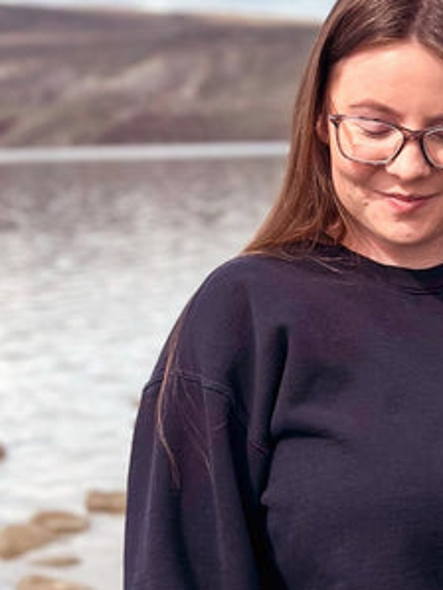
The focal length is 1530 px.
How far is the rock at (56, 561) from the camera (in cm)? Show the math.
Edges: (33, 563), (80, 560)
Physical size ≈ 24.1 cm
Size in pixels = √((80 - 33)² + (563 - 560)²) = 47 px
Distance from the camera = focal length · physical size / size in pixels = 1530 · 24.1 / 47 = 784.5 cm
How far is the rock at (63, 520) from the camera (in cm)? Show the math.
Edges: (29, 519), (89, 525)
Physical size ≈ 33.5 cm
Size in pixels = √((89 - 29)² + (525 - 519)²) = 60 px
Distance from the camera = focal length · physical size / size in pixels = 1530 · 33.5 / 60 = 854.2 cm
